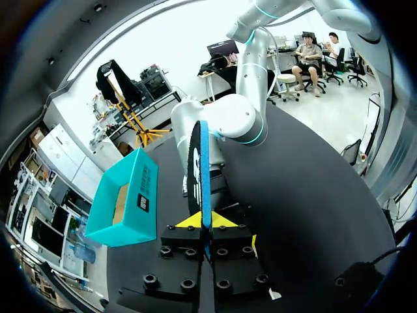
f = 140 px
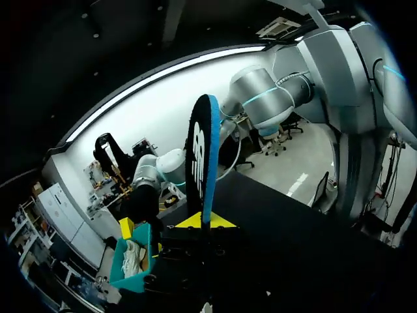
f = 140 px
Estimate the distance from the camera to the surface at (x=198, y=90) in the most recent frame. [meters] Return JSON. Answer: {"value_m": 3.09}
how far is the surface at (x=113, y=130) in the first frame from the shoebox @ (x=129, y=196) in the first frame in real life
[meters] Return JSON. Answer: {"value_m": 2.74}
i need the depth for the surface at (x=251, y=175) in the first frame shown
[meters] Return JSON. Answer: {"value_m": 0.41}
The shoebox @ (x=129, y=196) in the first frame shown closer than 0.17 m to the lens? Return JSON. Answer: {"value": false}
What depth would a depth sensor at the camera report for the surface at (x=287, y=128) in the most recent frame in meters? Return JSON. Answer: {"value_m": 2.82}
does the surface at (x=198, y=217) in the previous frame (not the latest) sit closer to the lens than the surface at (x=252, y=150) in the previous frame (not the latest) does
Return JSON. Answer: {"value": true}
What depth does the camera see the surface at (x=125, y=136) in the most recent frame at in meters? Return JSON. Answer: {"value_m": 2.69}
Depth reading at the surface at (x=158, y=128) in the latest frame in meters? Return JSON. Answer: {"value_m": 2.91}
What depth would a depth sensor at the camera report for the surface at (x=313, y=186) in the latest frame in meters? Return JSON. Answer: {"value_m": 1.30}
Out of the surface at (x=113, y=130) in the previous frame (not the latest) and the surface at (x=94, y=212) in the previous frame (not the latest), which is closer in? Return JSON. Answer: {"value": "surface at (x=94, y=212) in the previous frame (not the latest)"}
